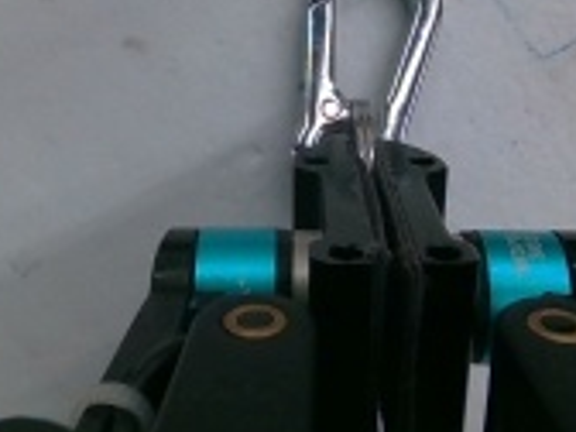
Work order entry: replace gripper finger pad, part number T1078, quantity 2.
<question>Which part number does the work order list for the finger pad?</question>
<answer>The work order lists part number T1078.</answer>
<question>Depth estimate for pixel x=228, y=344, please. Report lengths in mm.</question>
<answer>~70 millimeters.</answer>
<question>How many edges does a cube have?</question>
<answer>A cube has 12 edges.</answer>
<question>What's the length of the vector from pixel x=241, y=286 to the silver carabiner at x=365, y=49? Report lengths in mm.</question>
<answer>~62 millimeters.</answer>
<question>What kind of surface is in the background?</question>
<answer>A plain, light grey surface</answer>
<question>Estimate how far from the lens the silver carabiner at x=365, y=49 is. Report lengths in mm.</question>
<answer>~130 millimeters.</answer>
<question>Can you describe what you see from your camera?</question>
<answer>Two black gripper fingers are closed together in the middle, with bright teal cylindrical parts on either side. A shiny silver metal loop, which looks like a carabiner, sticks out from between their tips. The picture is somewhat blurry and the background is mostly empty.</answer>
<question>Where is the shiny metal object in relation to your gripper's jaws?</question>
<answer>Its lower end is held between your two black jaws.</answer>
